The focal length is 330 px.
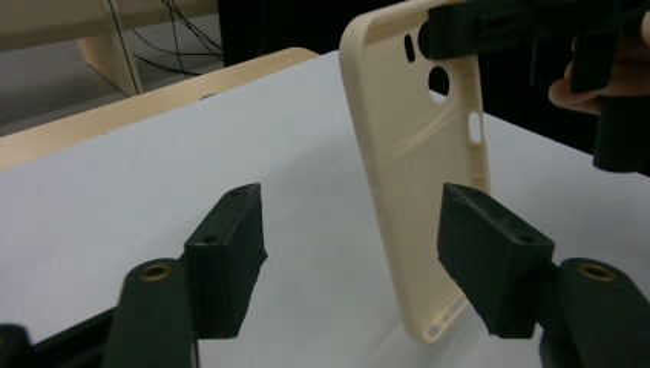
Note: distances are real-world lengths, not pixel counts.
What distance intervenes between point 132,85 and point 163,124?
4.782 feet

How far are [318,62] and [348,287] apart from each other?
0.406 meters

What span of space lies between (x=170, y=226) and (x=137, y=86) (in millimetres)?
1608

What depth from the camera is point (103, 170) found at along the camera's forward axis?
12.60 inches

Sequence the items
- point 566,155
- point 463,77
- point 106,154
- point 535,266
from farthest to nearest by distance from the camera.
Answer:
1. point 566,155
2. point 106,154
3. point 463,77
4. point 535,266

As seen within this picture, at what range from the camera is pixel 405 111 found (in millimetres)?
153

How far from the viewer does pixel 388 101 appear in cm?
14.4

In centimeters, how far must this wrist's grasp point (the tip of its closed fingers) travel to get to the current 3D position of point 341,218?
19.3

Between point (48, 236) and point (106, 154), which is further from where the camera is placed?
point (106, 154)

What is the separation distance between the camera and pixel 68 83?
169.2 centimetres

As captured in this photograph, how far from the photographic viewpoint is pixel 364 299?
0.247m

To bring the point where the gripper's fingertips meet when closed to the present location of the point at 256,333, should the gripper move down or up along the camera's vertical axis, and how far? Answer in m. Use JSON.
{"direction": "down", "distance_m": 0.092}

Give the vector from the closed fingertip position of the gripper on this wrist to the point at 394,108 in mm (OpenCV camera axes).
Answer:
(22, -41, 34)

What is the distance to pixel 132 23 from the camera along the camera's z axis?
1.443 metres

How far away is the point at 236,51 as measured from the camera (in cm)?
150.5

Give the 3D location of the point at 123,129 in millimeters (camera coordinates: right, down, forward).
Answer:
(-226, -62, 372)

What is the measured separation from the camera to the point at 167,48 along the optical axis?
6.604 ft

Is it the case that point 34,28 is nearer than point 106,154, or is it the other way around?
point 106,154

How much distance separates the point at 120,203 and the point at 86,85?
71.69 inches

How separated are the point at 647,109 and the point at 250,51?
60.36 inches

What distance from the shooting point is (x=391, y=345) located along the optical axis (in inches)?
8.82

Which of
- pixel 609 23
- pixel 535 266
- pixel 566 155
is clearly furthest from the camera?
pixel 566 155

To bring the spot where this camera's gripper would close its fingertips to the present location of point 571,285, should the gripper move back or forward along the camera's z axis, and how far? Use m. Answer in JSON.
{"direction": "back", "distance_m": 0.054}

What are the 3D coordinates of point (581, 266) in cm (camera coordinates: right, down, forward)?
(5.0, 1.6, 6.5)

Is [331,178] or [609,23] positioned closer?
[609,23]

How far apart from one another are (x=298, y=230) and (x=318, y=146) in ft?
0.410

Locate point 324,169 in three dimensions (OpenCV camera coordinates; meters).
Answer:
(0.000, -0.016, 0.353)
